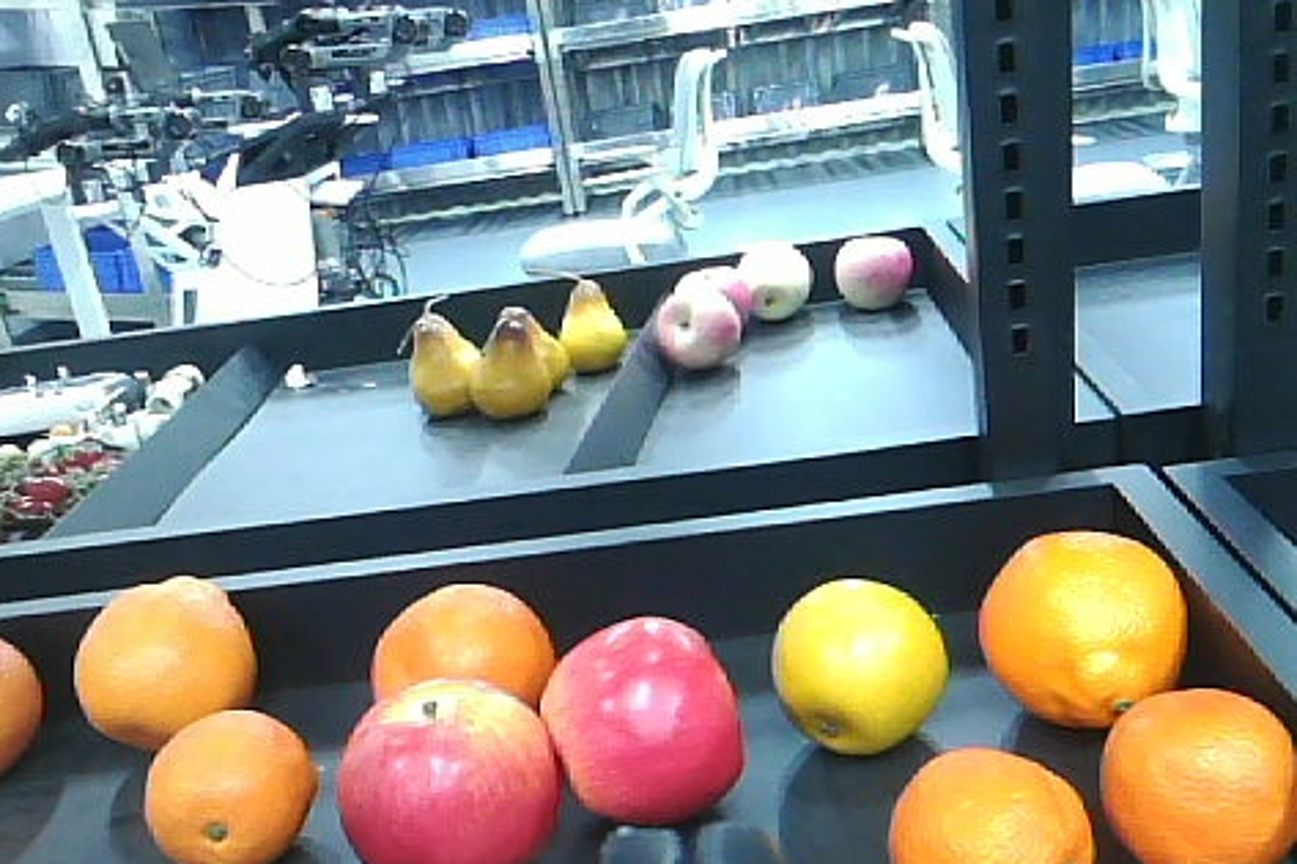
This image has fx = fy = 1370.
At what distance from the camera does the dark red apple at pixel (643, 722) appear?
approximately 587 millimeters
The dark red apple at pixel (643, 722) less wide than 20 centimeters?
yep
